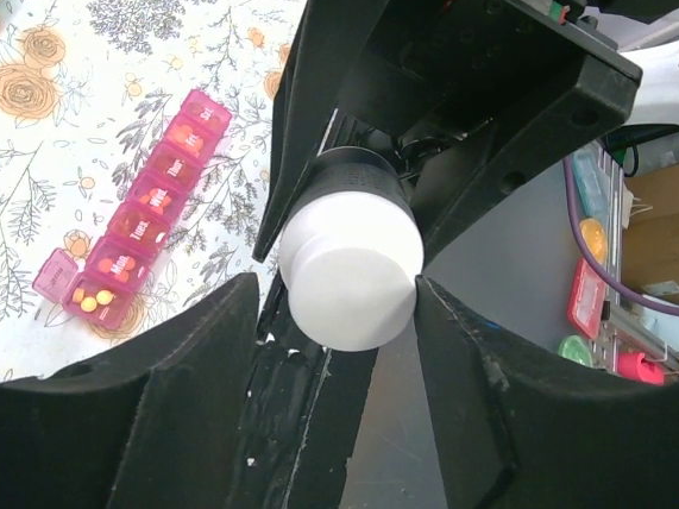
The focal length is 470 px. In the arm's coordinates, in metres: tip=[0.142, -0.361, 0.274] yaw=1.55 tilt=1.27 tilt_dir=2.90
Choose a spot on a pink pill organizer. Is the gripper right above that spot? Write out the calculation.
Pink pill organizer: pixel (134, 225)
Going straight down, the gripper lands at: (334, 285)
Offset right in the image: about -0.020 m
Offset up in the image: about 0.078 m
Image right, in the arm's axes = (cos(yaw), sin(yaw)) = (cos(1.55), sin(1.55)) = (0.021, 1.000)
Image up, in the arm's axes = (-sin(yaw), cos(yaw)) = (-1.000, 0.021)
Move = offset right * image right + offset up * image up = -0.020 * (0.021, 1.000) + 0.078 * (-1.000, 0.021) = (-0.078, -0.018) m
Goal = tip + move = (0.142, -0.361) + (-0.078, -0.018) = (0.064, -0.379) m
Distance to move = sqrt((-0.078)^2 + (-0.018)^2) = 0.080 m
Lined up (within 0.02 m)? 0.080 >= 0.02, so no
